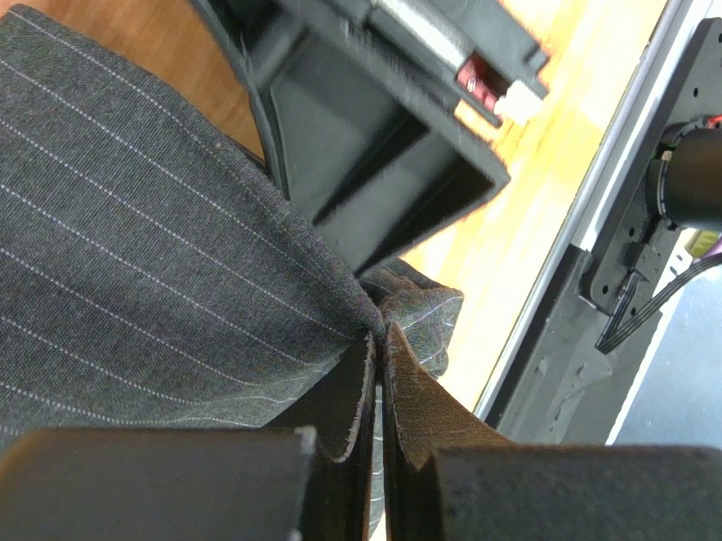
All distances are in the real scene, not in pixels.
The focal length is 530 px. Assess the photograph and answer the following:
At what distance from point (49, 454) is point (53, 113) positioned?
0.142 metres

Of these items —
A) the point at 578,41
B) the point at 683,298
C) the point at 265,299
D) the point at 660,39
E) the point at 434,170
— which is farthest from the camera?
the point at 683,298

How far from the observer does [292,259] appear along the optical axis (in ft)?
0.529

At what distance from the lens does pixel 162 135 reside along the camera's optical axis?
15.6cm

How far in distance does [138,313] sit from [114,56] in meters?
0.074

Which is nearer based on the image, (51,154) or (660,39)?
(51,154)

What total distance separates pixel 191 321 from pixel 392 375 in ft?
0.283

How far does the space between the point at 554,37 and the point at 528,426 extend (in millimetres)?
226

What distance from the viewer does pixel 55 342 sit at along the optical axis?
0.154 m

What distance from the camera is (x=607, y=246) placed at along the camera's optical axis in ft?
1.034

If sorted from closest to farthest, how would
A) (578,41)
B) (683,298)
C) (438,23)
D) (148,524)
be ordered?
1. (148,524)
2. (438,23)
3. (578,41)
4. (683,298)

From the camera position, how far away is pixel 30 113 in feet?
0.478

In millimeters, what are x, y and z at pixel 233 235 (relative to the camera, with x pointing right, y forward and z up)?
(-38, 161, 11)

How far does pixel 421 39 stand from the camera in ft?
0.372

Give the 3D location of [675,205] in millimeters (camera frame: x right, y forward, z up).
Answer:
(193, 315, 40)

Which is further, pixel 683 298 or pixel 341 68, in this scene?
pixel 683 298

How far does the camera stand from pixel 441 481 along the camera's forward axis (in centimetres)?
3.2

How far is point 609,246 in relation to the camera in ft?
1.034

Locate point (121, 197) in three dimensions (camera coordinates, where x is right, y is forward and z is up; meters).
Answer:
(-0.069, 0.155, 0.021)

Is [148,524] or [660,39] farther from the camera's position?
[660,39]

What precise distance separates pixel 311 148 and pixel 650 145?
0.265 meters

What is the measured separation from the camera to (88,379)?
159 mm

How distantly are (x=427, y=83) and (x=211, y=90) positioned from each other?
98mm
